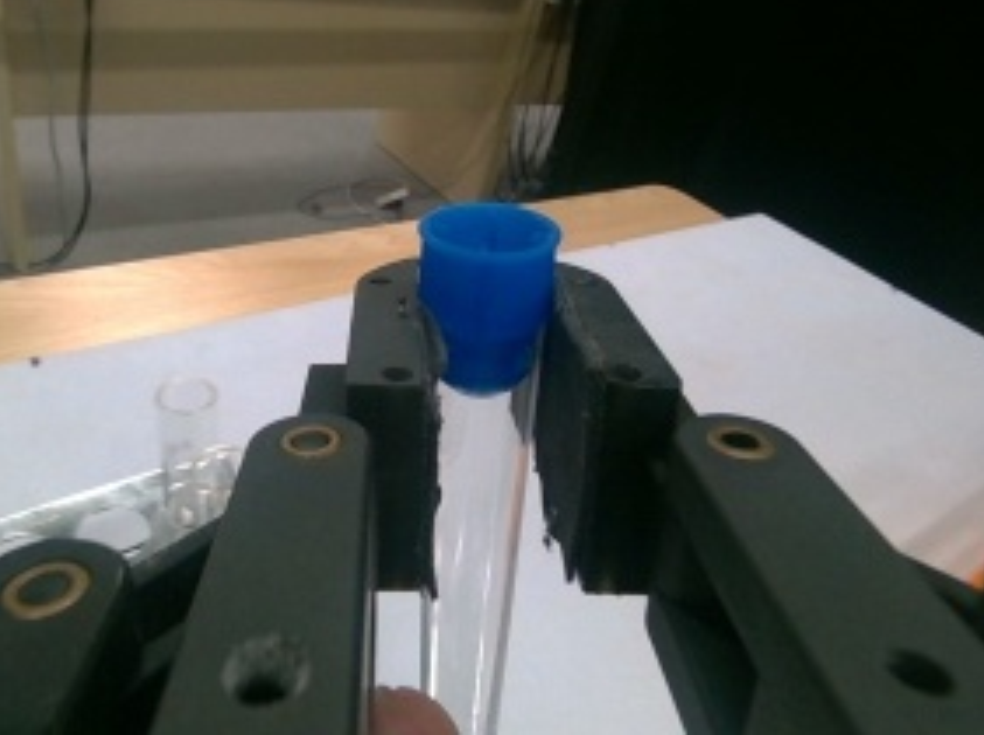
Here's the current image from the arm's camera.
Physically, the blue cap is about 0.026 m in length.
Width-wise, the blue cap comes in at 0.017 m.
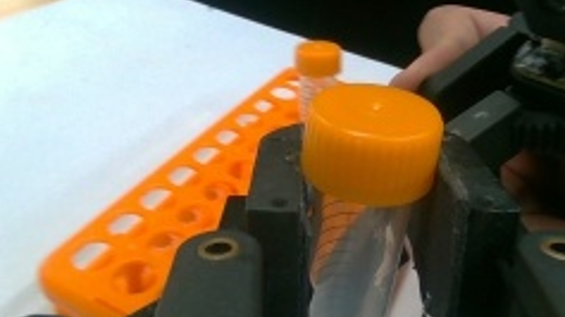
Width-wise, the orange screw cap comes in at 0.023 m.
